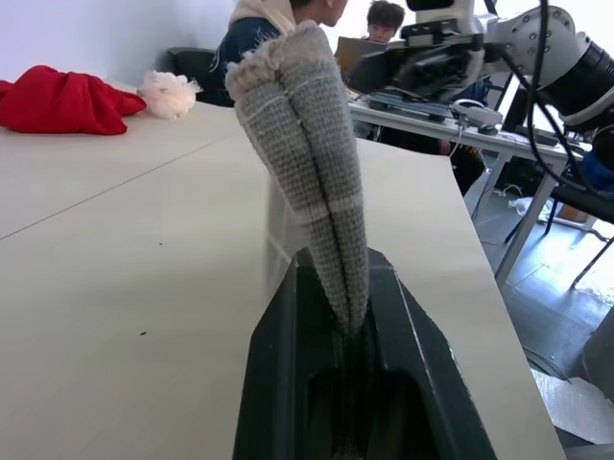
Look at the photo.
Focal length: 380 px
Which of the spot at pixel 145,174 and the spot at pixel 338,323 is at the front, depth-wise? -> The spot at pixel 338,323.
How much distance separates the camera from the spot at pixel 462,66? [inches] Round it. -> About 12 inches.
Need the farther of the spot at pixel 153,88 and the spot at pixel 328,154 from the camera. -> The spot at pixel 153,88.
